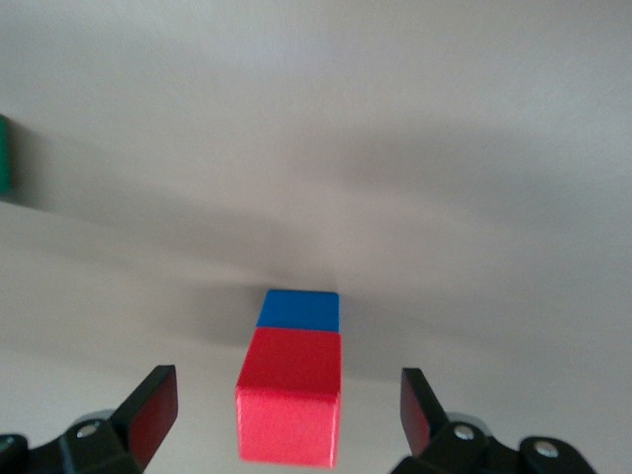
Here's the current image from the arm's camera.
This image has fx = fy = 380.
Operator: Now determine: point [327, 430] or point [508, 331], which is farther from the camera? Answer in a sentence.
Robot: Of the two, point [327, 430] and point [508, 331], the farther is point [508, 331].
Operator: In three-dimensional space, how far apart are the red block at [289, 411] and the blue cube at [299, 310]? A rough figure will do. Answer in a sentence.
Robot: Taking depth into account, the red block at [289, 411] and the blue cube at [299, 310] are 0.07 m apart.
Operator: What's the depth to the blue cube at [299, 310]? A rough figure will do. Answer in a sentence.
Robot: The blue cube at [299, 310] sits 0.24 m from the camera.
